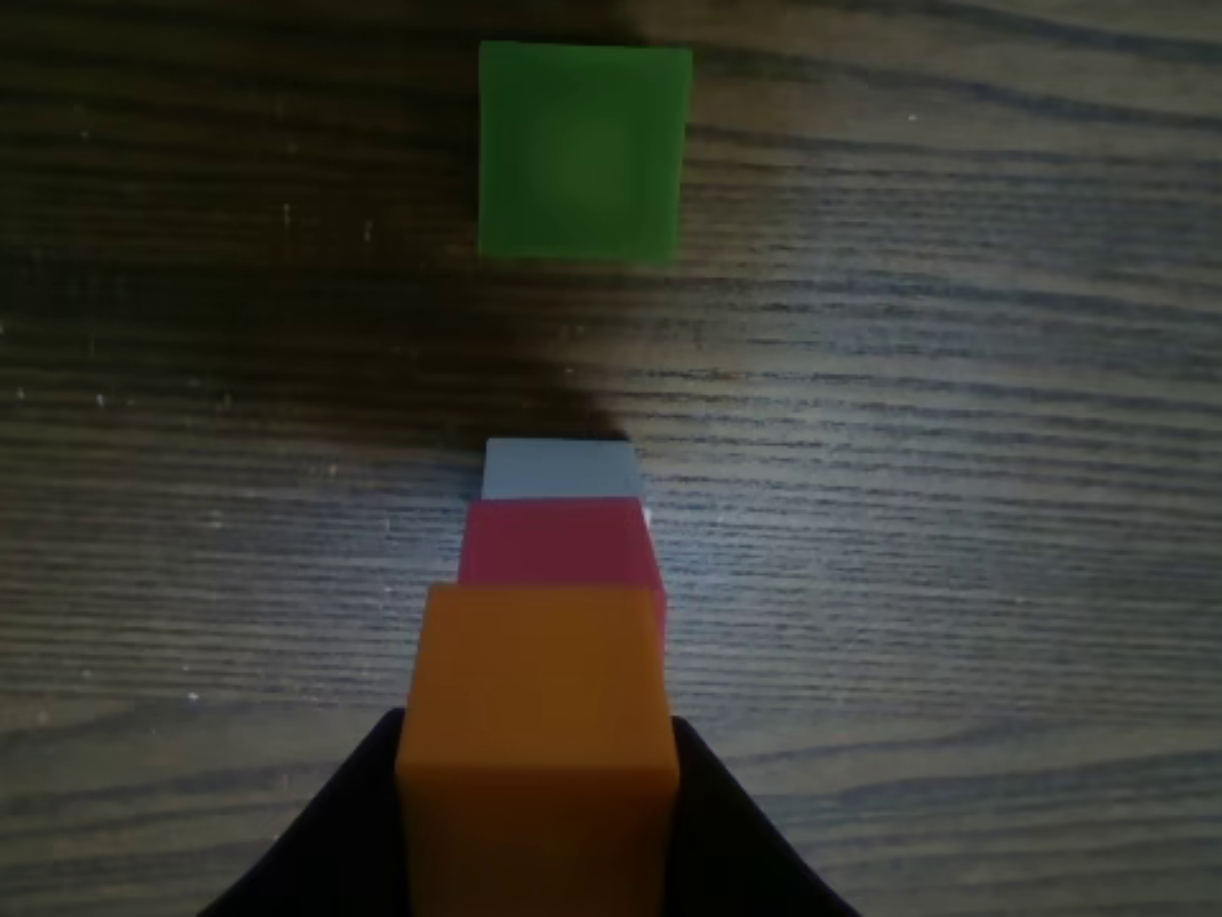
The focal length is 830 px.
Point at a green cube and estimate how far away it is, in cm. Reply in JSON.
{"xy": [584, 149], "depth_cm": 10.5}
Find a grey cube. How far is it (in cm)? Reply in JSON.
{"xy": [561, 469], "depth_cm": 14.1}
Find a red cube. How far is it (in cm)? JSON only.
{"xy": [563, 546], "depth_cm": 11.5}
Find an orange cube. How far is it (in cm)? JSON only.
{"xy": [540, 727], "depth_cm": 7.8}
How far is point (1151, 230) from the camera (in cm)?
13.6
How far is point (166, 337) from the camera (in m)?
0.14
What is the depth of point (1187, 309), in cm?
14.1
